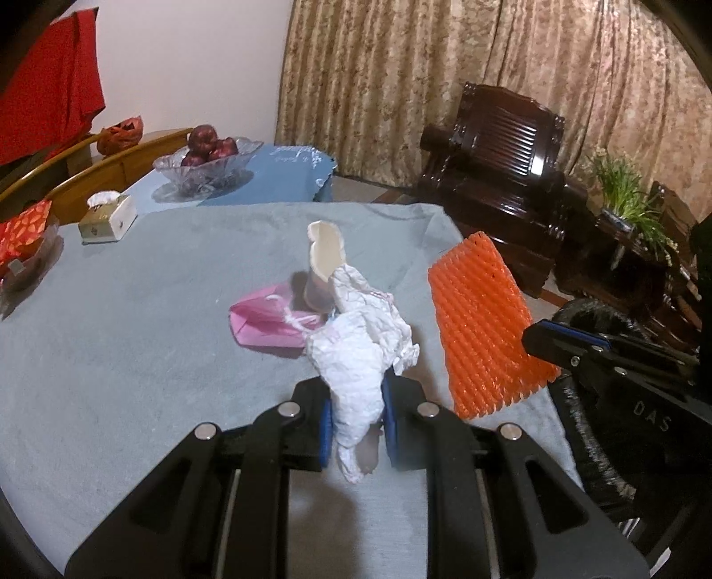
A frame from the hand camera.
| point (195, 302) depth (from camera) | 11 inches |
| extra depth of the dark wooden armchair at (503, 161) over the crumpled white tissue at (361, 356) | 51 inches |
| point (135, 358) vs point (484, 209) farther | Point (484, 209) |
